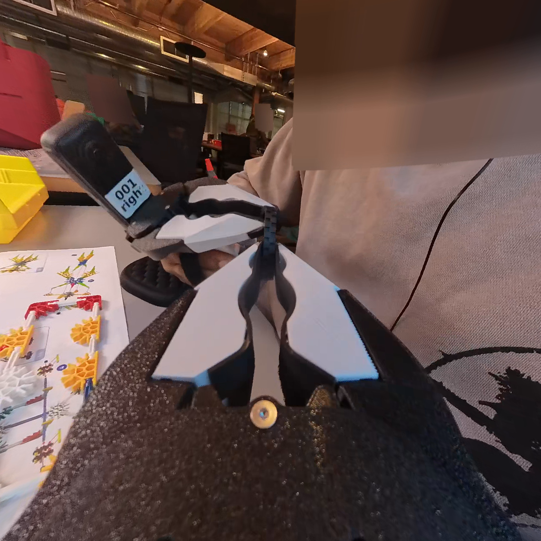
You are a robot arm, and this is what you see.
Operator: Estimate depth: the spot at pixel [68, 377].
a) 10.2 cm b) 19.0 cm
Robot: b) 19.0 cm
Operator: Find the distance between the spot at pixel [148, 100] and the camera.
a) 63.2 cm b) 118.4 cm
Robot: b) 118.4 cm
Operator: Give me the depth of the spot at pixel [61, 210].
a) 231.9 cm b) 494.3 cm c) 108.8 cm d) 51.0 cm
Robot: d) 51.0 cm
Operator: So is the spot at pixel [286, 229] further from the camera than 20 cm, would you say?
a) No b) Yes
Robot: b) Yes
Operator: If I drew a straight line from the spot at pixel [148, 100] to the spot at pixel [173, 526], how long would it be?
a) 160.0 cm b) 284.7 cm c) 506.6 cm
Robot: a) 160.0 cm
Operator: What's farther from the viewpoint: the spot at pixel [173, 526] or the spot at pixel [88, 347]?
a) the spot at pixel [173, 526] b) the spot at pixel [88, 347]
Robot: b) the spot at pixel [88, 347]
